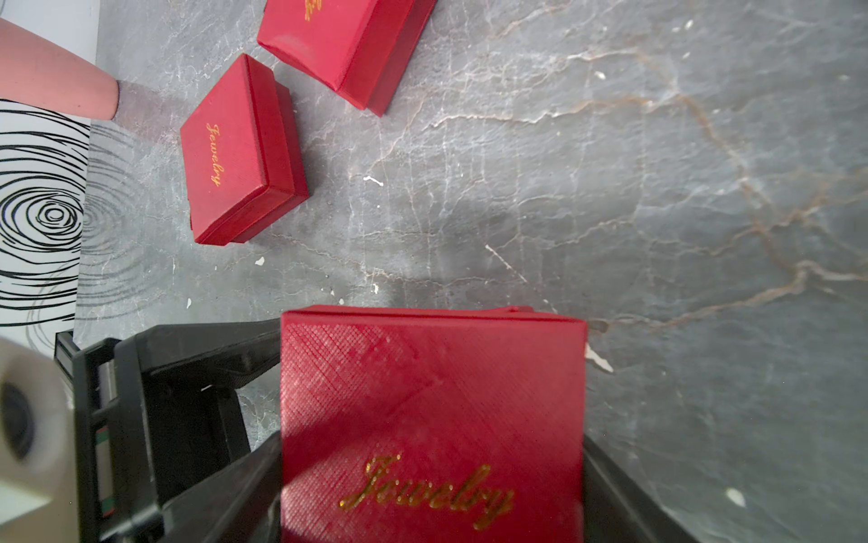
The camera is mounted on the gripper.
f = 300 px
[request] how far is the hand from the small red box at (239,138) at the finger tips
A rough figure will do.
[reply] 7 inches.
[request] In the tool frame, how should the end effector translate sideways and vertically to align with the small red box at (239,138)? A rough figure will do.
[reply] Left: 4 inches, up: 3 inches.
